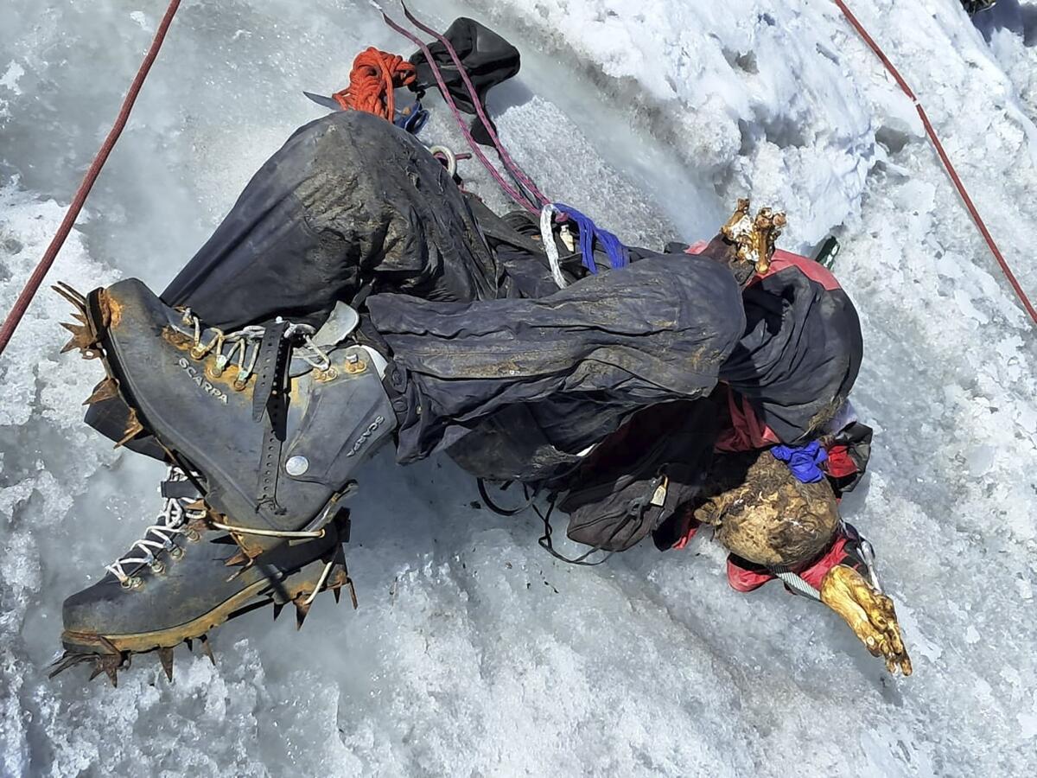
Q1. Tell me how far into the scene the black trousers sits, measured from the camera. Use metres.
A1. 1.4

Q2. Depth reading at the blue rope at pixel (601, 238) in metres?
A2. 1.5

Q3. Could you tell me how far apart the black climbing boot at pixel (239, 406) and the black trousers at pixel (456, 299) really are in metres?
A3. 0.3

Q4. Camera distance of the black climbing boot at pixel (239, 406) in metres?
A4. 1.3

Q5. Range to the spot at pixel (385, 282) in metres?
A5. 1.4

